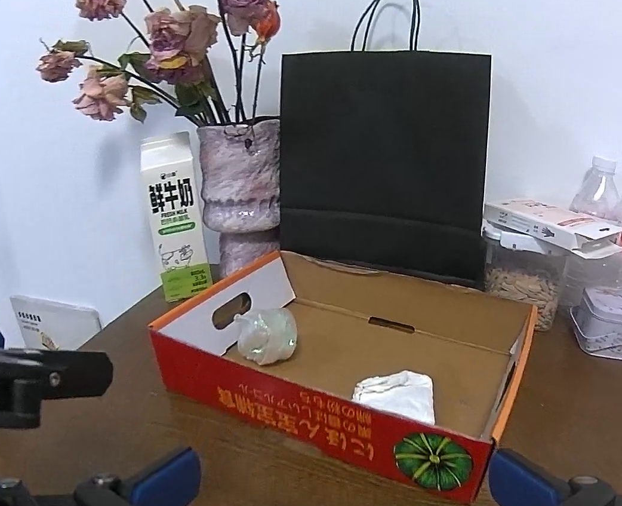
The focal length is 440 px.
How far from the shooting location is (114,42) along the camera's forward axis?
70.1 cm

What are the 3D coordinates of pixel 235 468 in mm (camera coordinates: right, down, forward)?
(-63, 169, 322)

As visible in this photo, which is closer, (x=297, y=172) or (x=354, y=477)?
(x=354, y=477)

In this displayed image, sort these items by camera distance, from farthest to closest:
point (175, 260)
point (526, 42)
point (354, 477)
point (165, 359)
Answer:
point (175, 260)
point (526, 42)
point (165, 359)
point (354, 477)

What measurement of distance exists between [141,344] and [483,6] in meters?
0.61

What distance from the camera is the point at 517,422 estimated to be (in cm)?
35.0

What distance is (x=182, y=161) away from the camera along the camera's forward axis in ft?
1.85

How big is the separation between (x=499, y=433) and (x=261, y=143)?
43.7cm

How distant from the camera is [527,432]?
0.34m

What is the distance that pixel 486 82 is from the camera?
16.25 inches

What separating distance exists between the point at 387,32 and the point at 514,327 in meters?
0.41

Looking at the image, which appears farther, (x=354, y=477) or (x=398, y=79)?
(x=398, y=79)

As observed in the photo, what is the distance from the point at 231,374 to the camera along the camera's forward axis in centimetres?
35.1

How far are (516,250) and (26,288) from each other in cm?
118.3

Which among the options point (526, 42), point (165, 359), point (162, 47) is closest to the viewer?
point (165, 359)

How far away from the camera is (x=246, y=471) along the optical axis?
31.8 centimetres

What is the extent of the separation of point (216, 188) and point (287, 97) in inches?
5.86

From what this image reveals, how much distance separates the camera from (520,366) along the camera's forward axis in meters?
0.32

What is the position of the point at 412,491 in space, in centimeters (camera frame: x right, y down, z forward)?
(7.5, 17.5, 28.8)

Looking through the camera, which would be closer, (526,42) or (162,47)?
(162,47)

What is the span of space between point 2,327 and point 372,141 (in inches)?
53.10

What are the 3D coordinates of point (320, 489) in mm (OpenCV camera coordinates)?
(5, 175, 297)

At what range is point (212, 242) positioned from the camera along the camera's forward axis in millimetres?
677
